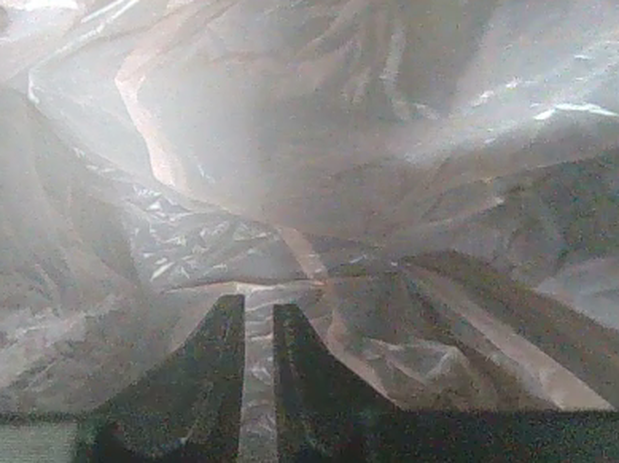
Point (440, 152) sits 0.163 m from the camera.
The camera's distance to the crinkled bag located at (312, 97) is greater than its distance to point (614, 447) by 0.129 m.
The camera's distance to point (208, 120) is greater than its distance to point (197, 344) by 0.055 m.
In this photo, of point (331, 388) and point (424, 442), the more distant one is point (331, 388).
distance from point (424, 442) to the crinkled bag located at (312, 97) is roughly 0.138 m
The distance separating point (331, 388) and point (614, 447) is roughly 0.059 m.
